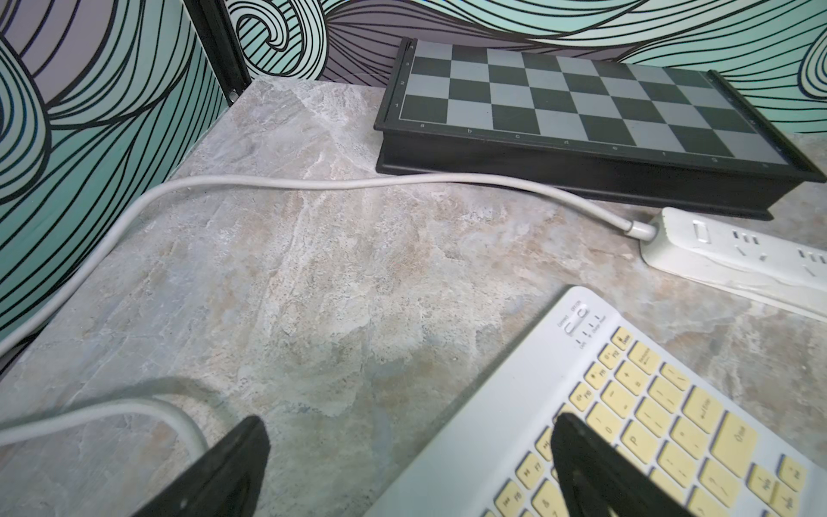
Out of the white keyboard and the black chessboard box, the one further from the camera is the black chessboard box.
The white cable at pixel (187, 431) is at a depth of 14.3 cm.
